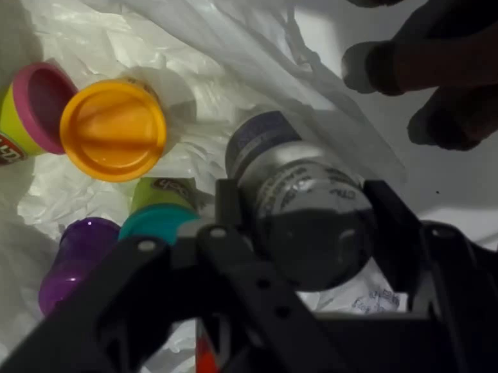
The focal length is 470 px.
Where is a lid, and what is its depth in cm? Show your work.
Location: (113, 121)
Opposite edges: (60, 130), (166, 130)
Size in pixels = 166 − 60 = 106 px
Actual size ≈ 5.0 cm
Depth = focal length × actual size / size in pixels = 470 × 5.0 / 106 = 22.2 cm
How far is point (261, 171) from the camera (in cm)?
15.7
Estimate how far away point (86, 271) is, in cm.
25.9
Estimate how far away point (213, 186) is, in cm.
28.0
